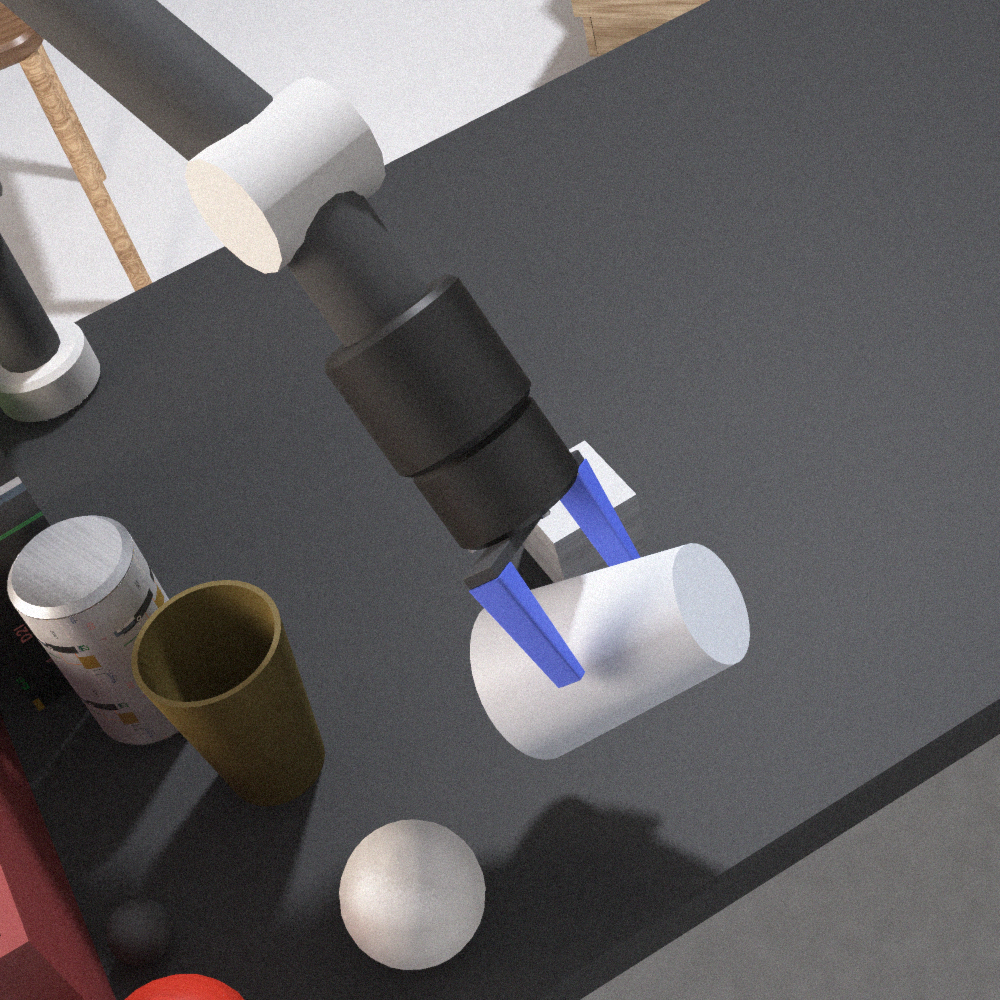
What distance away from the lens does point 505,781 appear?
0.79 meters

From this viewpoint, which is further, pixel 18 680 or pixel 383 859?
pixel 18 680

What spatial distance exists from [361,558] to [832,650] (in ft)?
0.90

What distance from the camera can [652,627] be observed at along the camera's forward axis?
64.5 cm

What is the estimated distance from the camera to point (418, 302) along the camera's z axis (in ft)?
2.05

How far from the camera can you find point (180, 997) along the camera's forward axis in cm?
67.6

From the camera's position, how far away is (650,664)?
0.65 m

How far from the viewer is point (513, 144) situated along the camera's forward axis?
1146 mm

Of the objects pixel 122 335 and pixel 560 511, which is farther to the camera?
pixel 122 335

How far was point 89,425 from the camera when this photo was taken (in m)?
1.04

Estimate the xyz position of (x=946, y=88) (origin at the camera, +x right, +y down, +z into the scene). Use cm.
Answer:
(30.6, -28.2, 108.1)

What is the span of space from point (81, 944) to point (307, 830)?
12.0cm

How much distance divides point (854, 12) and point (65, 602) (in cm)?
74.2

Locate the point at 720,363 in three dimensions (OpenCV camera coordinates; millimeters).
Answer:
(133, -82, 952)

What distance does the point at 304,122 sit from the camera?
61.7 centimetres

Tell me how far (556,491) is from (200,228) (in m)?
1.87

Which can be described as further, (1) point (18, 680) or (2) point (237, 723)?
(1) point (18, 680)
